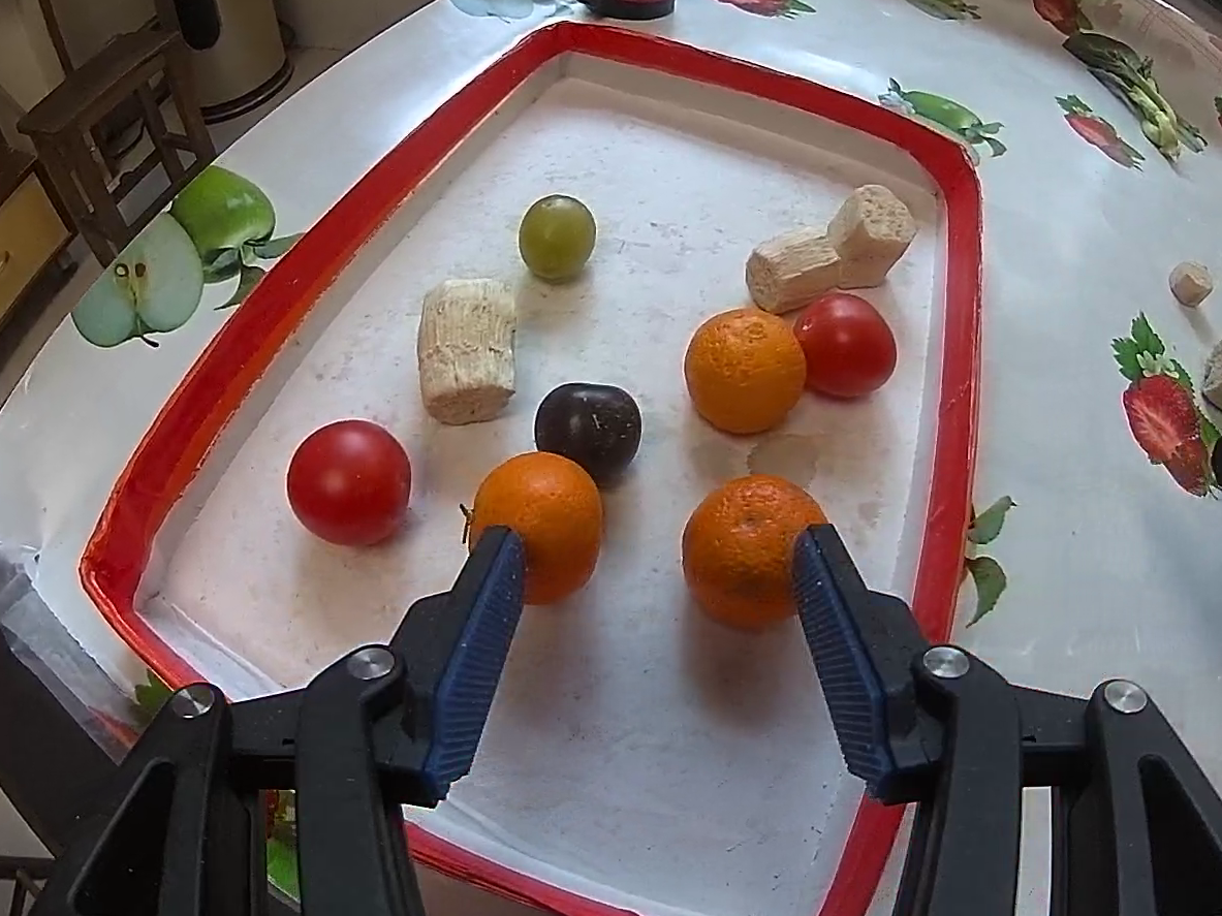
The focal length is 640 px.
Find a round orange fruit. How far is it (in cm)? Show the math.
Location: (542, 497)
Opposite edges: (490, 471), (591, 572)
Size in the image = √((591 - 490)² + (572 - 471)²) = 143 px
Actual size ≈ 3.1 cm
Distance = focal length · actual size / size in the image = 640 · 3.1 / 143 = 13.9 cm
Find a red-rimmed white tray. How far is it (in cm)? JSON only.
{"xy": [657, 790], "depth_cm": 12.7}
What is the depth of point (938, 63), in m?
0.364
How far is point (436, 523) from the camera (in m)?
0.159
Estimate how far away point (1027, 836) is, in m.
0.121
